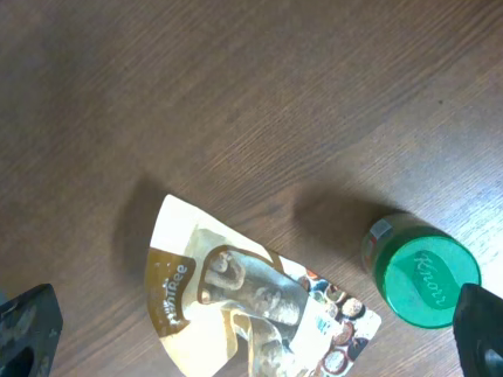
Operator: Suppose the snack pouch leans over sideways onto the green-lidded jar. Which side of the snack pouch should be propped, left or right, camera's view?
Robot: right
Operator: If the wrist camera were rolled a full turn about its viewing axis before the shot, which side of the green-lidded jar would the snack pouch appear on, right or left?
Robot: left
